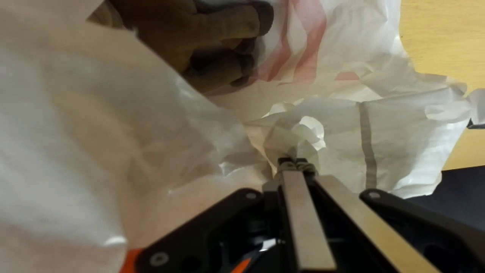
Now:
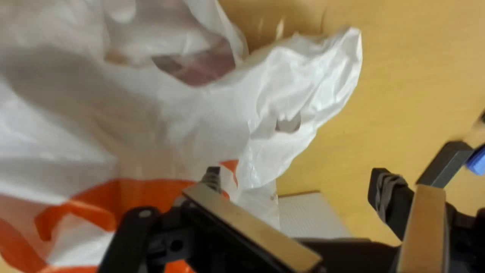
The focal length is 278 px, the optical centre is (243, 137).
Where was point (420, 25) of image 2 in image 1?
out of view
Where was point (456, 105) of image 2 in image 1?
out of view
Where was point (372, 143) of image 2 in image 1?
[424, 60]
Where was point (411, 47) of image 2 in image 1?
out of view
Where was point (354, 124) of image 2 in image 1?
[413, 29]
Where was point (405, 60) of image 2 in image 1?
out of view
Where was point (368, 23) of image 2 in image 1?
out of view
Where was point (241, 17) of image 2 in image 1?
out of view
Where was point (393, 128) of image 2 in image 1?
[459, 43]
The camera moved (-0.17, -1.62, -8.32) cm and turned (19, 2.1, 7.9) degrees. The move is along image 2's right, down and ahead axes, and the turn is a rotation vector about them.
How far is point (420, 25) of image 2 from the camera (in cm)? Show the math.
In image 1: out of view, so can't triangulate
Depth by eye: about 37.2 cm
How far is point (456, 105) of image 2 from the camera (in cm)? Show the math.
In image 1: out of view, so can't triangulate
Depth by eye: about 50.2 cm
